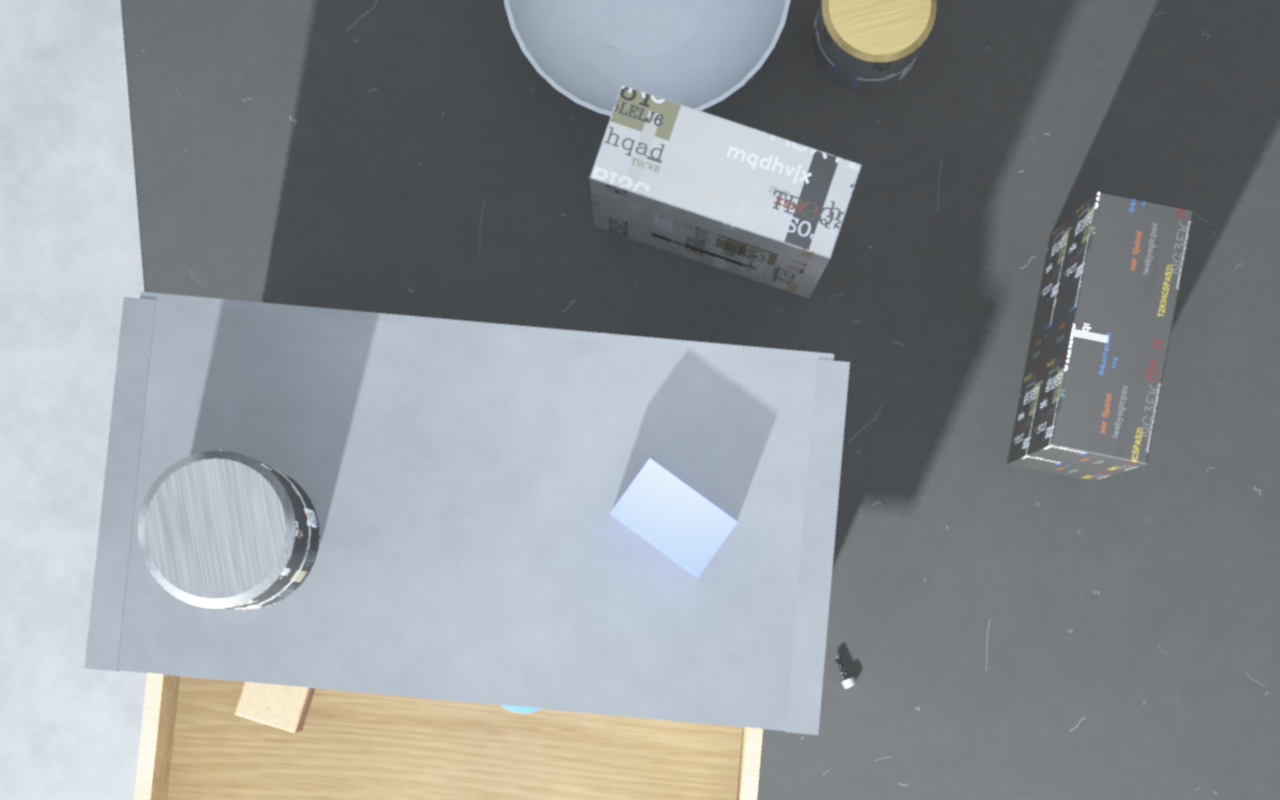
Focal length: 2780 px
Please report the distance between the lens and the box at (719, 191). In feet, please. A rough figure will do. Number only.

6

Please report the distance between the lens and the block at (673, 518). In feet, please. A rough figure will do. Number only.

5

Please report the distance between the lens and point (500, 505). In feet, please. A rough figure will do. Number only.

5

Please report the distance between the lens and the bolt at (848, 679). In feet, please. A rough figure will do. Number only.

6

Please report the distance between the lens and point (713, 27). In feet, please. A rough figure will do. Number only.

6

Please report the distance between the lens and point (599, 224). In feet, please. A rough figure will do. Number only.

6

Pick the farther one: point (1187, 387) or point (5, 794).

point (5, 794)

